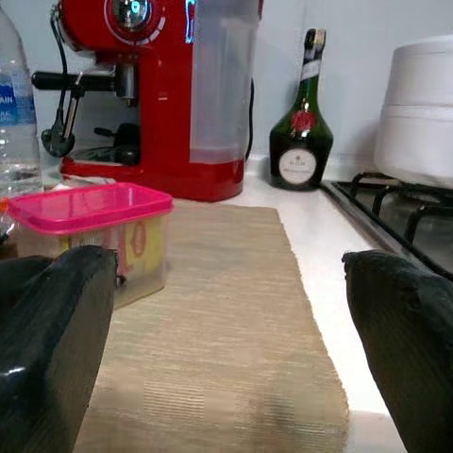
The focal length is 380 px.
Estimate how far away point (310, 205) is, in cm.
53.3
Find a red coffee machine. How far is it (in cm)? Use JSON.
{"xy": [176, 57], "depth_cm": 46.3}
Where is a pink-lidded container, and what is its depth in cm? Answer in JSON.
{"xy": [121, 216], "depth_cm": 21.9}
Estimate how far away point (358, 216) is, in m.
0.460
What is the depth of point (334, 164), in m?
0.690
